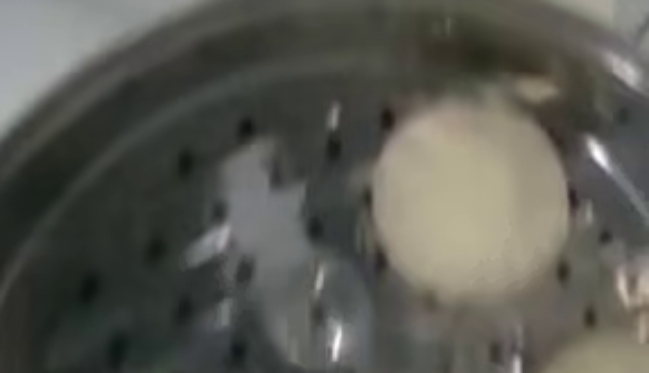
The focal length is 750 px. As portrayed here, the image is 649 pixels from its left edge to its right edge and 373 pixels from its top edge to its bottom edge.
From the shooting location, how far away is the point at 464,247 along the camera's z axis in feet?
0.704

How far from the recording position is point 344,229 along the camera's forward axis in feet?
0.951

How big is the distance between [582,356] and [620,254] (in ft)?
0.157

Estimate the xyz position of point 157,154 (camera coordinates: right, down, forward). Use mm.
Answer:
(-58, -11, 284)

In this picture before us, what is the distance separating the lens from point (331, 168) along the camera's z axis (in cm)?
29.4

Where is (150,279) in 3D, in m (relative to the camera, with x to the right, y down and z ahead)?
(-0.060, 0.033, 0.279)

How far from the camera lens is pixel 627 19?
1.585 feet

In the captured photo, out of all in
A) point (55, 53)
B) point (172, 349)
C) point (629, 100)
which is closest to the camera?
point (629, 100)

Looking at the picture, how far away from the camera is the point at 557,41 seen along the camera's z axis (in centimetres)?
23.9

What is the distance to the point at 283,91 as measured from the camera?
0.971ft

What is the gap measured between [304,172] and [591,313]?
0.425ft

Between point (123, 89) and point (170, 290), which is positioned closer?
point (123, 89)

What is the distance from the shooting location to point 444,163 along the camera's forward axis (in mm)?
221

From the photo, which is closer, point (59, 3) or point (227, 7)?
point (227, 7)

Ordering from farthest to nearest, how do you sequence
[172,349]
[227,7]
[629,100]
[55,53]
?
[55,53] → [172,349] → [629,100] → [227,7]

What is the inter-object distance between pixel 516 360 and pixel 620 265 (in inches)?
2.39

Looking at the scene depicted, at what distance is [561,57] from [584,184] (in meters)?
0.073

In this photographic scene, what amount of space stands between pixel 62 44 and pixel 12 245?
21.8cm

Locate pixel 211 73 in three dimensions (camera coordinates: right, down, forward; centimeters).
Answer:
(-3.6, -3.7, 26.1)

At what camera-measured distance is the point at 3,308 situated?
0.871ft

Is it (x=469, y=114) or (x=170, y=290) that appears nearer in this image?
(x=469, y=114)

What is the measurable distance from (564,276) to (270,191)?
123 mm

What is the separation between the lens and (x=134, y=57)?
0.219 m
